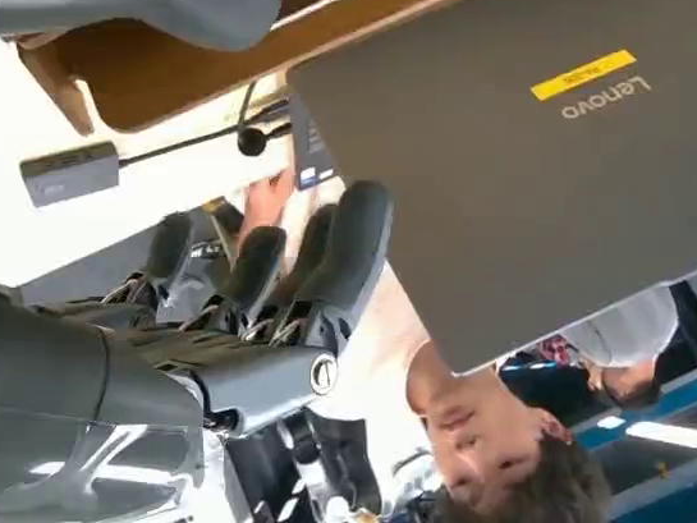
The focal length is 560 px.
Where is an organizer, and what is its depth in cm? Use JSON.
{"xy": [161, 68], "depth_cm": 16.6}
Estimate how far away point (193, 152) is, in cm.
49.4
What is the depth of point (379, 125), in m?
0.38
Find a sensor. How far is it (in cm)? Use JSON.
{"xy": [69, 174], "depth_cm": 41.9}
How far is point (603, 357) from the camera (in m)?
2.12
